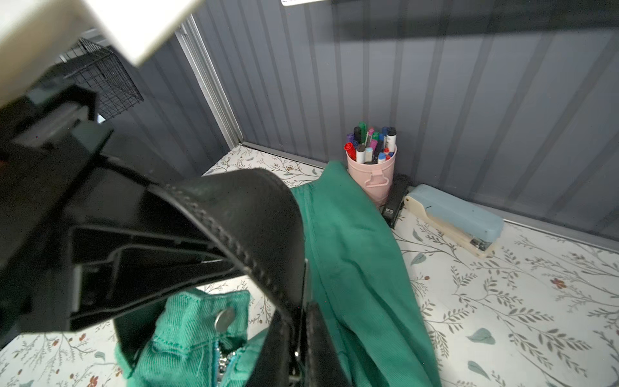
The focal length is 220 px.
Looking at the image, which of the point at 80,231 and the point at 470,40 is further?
the point at 470,40

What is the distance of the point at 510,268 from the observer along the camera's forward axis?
0.338m

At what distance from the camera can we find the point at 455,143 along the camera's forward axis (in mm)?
398

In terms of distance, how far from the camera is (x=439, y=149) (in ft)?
1.380

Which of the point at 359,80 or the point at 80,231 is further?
the point at 359,80

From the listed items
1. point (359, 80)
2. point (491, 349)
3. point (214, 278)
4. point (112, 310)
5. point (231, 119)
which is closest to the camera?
point (112, 310)

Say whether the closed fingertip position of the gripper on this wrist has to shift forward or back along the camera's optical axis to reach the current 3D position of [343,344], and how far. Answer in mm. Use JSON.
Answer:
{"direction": "forward", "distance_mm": 210}

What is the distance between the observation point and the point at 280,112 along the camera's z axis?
60.8cm

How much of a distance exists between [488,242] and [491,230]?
0.045m

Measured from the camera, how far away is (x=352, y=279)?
1.159ft

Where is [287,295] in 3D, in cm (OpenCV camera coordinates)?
(-0.5, 3.5, 7.7)

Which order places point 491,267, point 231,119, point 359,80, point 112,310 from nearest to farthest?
1. point 112,310
2. point 491,267
3. point 359,80
4. point 231,119

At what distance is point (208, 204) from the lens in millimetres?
71

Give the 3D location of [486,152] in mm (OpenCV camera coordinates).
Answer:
(325, -60, 378)

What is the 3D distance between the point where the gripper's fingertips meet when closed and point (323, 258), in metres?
0.319

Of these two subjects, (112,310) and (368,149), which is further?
(368,149)

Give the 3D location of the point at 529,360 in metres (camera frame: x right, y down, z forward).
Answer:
(0.285, 0.197, 0.269)

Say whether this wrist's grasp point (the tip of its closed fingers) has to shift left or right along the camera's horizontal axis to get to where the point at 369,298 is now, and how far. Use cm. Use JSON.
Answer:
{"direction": "right", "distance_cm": 10.3}

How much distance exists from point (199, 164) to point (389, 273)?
64.6 cm

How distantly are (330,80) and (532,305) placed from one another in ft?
1.561

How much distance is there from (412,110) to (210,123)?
0.607 m

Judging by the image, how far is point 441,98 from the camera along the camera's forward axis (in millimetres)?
364

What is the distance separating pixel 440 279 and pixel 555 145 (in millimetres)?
249

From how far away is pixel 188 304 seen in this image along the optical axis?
139 millimetres

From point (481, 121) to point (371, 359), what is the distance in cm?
37.8

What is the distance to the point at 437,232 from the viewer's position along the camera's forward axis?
40.1 centimetres

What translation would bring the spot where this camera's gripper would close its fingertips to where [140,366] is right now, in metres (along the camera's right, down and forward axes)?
(-0.099, 0.051, 0.038)
